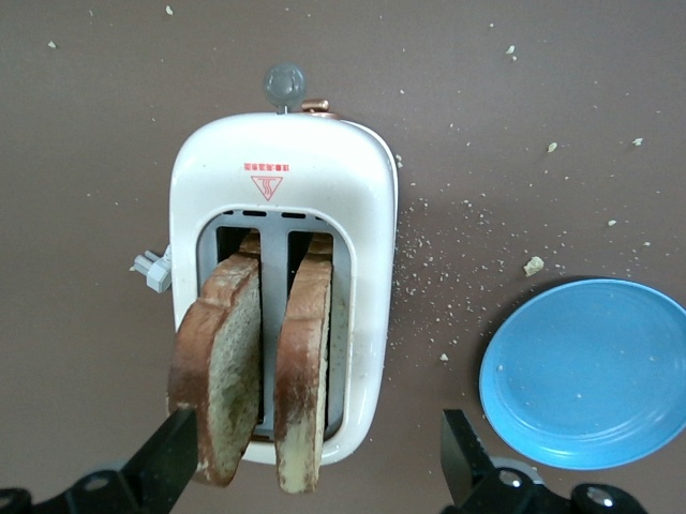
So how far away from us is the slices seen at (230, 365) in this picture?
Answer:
That's 20.9 cm.
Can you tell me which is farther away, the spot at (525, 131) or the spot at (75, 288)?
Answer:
The spot at (75, 288).
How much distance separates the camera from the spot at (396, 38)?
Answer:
Approximately 34.0 cm.
